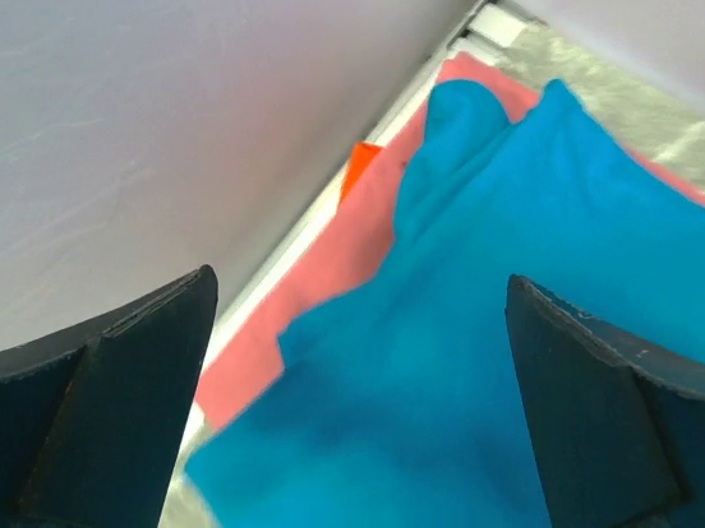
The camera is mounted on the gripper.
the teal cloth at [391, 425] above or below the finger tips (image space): below
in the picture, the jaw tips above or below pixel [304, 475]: above
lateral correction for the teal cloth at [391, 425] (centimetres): 1 to the right
